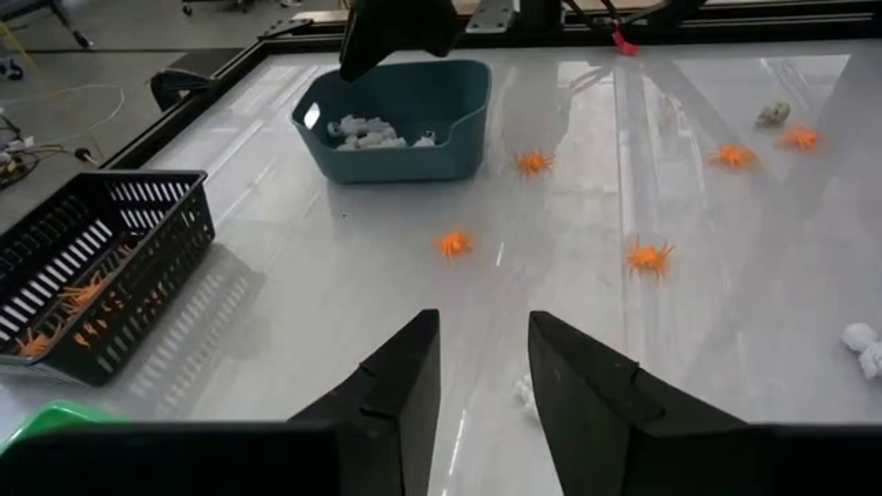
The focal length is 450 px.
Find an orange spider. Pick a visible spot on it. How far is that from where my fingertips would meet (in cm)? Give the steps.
Where the fingertips would meet: at (486, 330), depth ≈ 11.0 cm
Orange spider: at (648, 259), depth ≈ 27.9 cm
Forward = object depth − fingertip depth = 27.9 − 11.0 = 16.9 cm
Right of the fingertips ≈ 11.7 cm
Down from the fingertips ≈ -1.4 cm
Distance = √(forward² + right² + down²) = √(16.9² + 11.7² + (-1.4)²) = 20.6 cm
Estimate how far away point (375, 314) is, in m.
0.273
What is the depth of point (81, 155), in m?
2.214
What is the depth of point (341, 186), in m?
0.371
